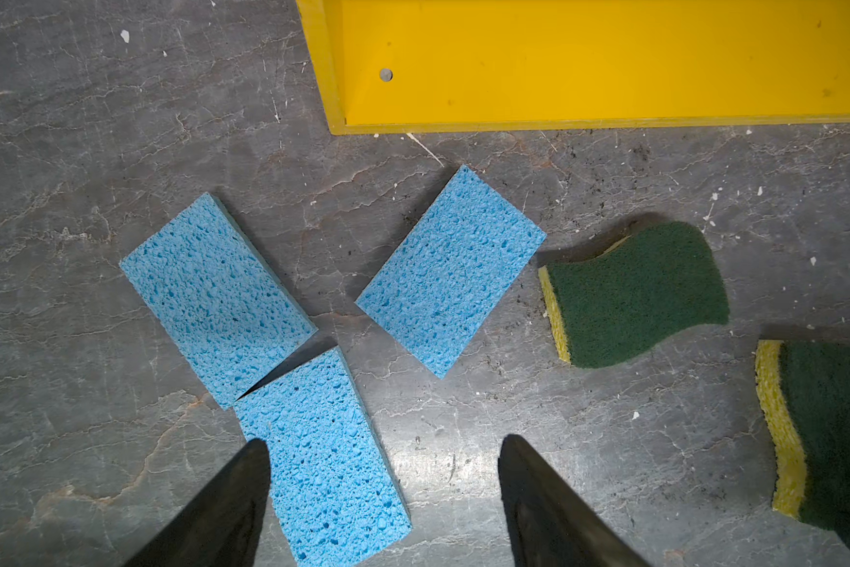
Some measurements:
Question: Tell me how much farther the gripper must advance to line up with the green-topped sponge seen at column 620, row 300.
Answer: 0.124 m

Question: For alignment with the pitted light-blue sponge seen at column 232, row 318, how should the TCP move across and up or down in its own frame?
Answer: left: 0.103 m / down: 0.034 m

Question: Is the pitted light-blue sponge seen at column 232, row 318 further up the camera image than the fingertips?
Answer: yes

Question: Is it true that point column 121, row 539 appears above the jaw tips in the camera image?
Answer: no

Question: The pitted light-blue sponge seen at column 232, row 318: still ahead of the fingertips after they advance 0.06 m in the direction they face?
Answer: yes

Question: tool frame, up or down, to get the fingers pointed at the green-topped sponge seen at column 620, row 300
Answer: down

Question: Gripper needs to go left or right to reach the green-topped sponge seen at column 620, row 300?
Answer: right

